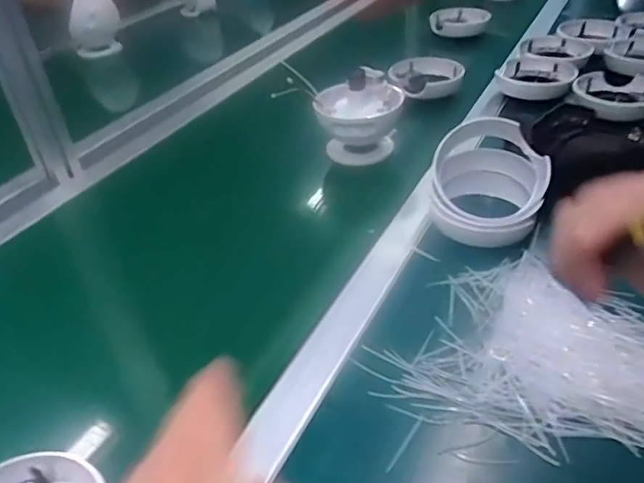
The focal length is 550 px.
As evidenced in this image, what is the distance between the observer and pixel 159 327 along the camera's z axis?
2.986 ft

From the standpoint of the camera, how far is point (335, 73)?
1648mm

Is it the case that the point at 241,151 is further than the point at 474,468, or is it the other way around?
the point at 241,151

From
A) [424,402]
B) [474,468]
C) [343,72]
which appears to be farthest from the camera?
[343,72]

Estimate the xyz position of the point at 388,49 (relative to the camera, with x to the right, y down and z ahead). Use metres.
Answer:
(0.186, -0.538, 1.550)

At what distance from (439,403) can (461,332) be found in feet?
0.259

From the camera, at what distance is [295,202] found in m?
0.873

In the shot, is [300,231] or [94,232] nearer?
[94,232]

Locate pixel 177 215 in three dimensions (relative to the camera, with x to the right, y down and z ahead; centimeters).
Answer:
(-22.4, -4.0, 85.8)

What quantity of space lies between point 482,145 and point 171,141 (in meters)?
0.427

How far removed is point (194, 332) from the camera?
3.067ft

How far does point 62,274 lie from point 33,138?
206 mm

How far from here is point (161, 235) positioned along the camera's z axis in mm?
865

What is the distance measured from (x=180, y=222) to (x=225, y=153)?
0.141m

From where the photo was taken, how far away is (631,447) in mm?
391

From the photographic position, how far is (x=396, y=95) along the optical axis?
756mm

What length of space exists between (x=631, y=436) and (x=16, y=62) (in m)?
0.755

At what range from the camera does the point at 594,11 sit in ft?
3.773

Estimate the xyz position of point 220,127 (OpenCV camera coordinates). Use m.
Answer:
(-0.143, -0.160, 0.778)

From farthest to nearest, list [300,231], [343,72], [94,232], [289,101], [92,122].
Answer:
1. [343,72]
2. [92,122]
3. [300,231]
4. [94,232]
5. [289,101]

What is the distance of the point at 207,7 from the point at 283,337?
0.905 m

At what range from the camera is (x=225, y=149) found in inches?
31.59

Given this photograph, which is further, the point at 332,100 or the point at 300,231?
the point at 300,231
